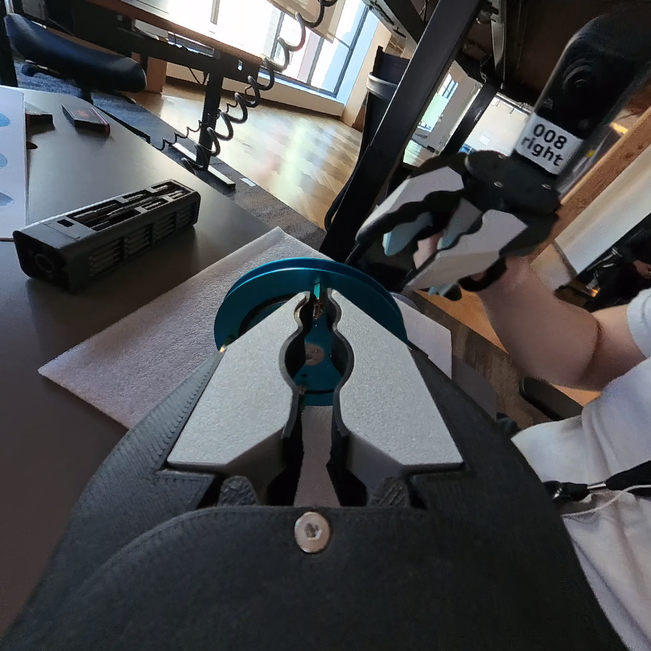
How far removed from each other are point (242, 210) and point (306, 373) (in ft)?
1.06

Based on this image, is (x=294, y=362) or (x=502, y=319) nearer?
(x=294, y=362)

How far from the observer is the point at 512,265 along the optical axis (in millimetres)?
292

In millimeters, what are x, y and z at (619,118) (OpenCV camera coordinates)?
(3638, -2569, 3772)

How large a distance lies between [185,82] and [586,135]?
4641 mm

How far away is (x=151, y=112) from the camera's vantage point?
244.3 cm

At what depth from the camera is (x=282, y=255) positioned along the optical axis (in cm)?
37.5

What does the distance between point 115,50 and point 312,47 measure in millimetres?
4536

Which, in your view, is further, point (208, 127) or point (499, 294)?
point (208, 127)

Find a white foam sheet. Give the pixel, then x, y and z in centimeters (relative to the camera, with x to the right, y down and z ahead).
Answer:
[148,351], at (-12.6, 1.8, 21.4)

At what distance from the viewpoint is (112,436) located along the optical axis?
17.1 centimetres

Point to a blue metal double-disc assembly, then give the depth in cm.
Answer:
(273,283), 15.8 cm

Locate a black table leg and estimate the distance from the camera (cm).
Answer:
(410, 116), 61.0 cm

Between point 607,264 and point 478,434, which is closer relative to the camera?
point 478,434

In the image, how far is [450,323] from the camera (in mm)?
2012

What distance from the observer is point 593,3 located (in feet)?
1.61

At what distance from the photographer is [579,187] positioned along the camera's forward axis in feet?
8.99

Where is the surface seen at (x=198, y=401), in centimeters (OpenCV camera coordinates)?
(-3.3, 2.0, 7.9)

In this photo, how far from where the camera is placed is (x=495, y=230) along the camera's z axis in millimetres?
194

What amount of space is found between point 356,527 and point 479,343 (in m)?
2.18
